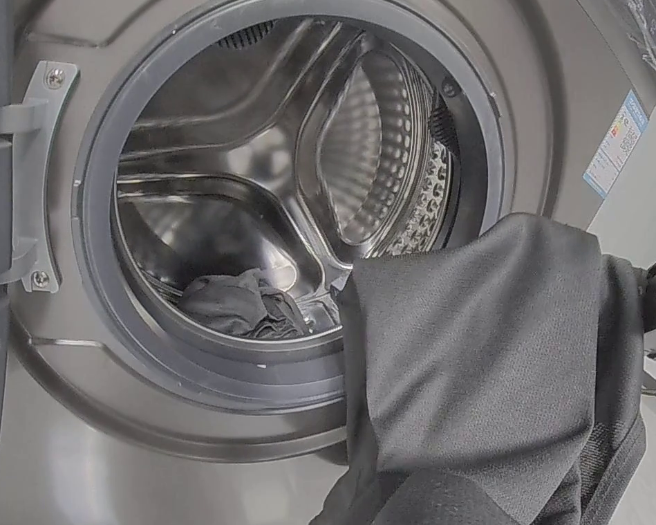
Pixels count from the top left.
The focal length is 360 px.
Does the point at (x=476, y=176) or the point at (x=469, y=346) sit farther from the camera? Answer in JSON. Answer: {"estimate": "point at (x=476, y=176)"}
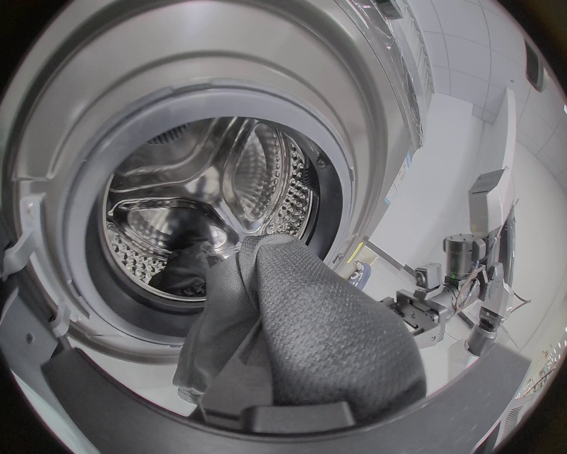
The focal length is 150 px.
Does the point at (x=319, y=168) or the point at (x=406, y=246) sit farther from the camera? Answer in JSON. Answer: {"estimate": "point at (x=406, y=246)"}
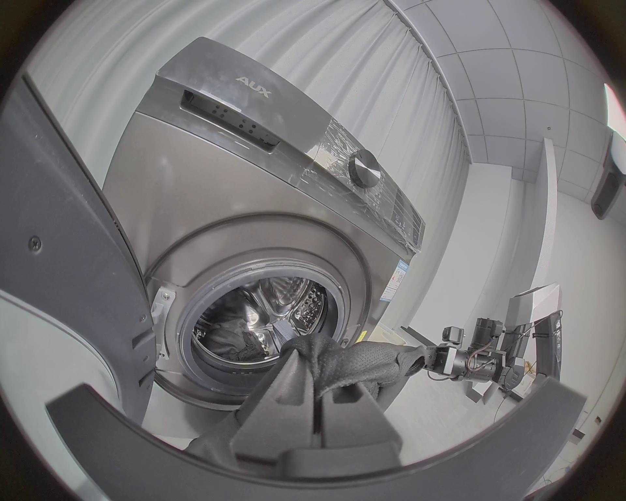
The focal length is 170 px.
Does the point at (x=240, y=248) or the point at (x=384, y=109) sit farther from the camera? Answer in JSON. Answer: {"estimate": "point at (x=384, y=109)"}
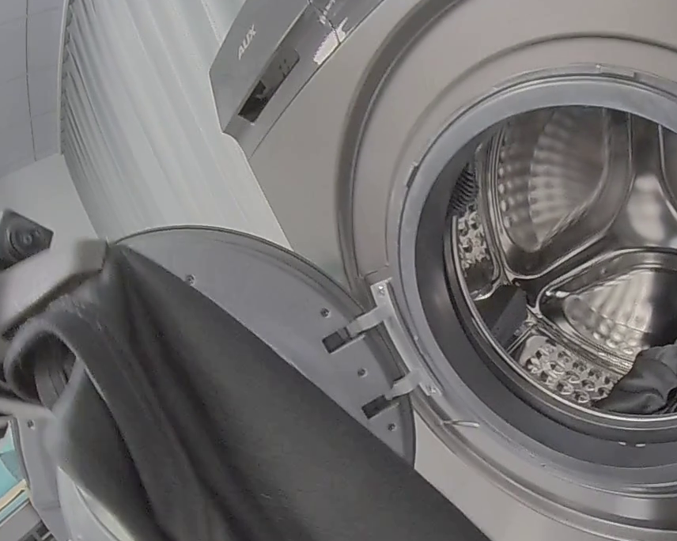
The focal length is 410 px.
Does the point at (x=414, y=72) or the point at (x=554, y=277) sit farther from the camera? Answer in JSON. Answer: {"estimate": "point at (x=554, y=277)"}
